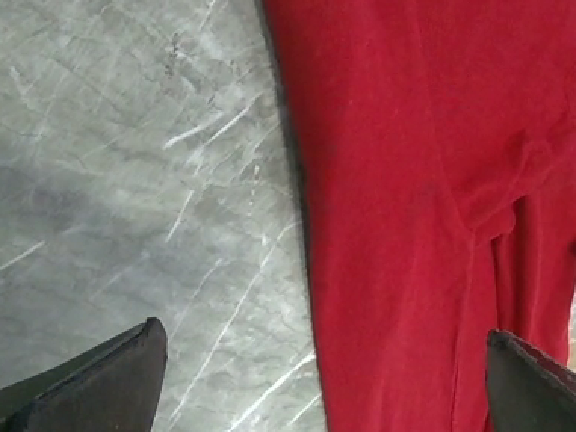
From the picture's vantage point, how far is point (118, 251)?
206 mm

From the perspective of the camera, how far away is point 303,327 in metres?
0.277

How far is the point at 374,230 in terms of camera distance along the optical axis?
0.876 feet

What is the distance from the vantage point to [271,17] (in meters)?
0.210

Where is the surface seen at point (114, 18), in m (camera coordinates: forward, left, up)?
(0.182, 0.050, 0.057)

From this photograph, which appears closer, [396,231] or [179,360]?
[179,360]

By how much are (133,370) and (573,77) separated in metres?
0.310

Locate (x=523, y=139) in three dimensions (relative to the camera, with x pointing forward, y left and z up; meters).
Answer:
(0.324, -0.132, 0.043)

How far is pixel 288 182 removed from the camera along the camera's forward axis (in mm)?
242

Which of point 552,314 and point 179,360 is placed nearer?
point 179,360

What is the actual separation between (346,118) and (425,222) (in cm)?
8.8

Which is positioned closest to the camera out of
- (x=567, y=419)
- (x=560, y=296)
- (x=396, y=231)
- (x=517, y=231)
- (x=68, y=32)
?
(x=567, y=419)

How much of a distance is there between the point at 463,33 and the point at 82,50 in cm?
16.9

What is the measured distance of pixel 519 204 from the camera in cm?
34.8

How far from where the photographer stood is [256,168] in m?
0.230

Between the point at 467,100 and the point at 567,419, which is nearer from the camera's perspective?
the point at 567,419

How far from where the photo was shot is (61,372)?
11.0 cm

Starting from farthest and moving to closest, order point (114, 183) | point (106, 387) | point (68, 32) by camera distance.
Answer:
point (114, 183), point (68, 32), point (106, 387)

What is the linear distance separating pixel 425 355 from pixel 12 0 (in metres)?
0.274

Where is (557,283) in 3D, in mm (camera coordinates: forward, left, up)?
(417, -199, -49)

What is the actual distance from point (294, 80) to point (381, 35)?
0.044 meters

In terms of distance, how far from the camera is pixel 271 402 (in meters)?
0.279

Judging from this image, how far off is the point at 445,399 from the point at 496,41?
228 mm
